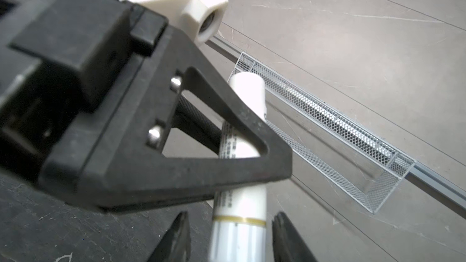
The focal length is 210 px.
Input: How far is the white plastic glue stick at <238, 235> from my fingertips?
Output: 0.3 inches.
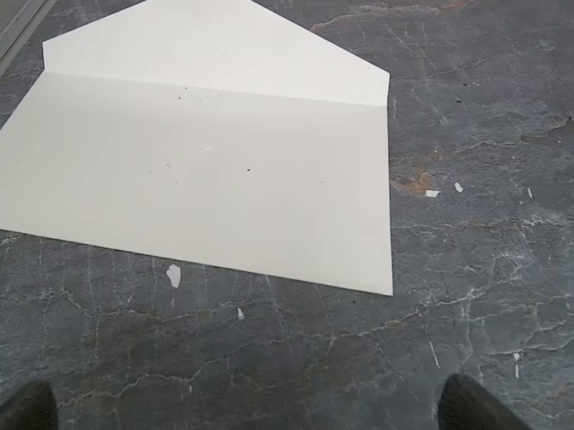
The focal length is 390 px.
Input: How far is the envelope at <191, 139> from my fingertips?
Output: 5.8 inches.
